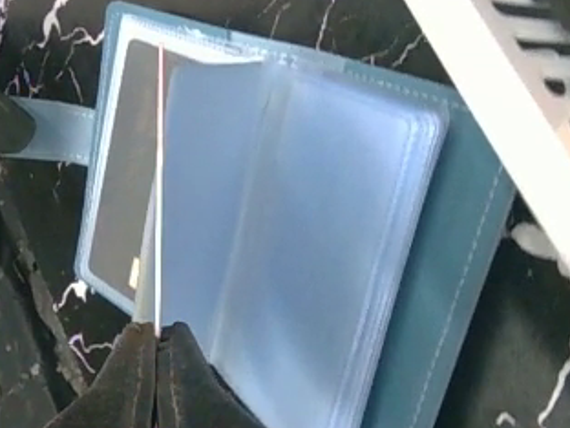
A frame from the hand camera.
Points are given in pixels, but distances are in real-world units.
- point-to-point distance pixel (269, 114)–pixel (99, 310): 131 millimeters
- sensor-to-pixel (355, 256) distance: 196 millimeters
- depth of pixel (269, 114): 212 millimeters
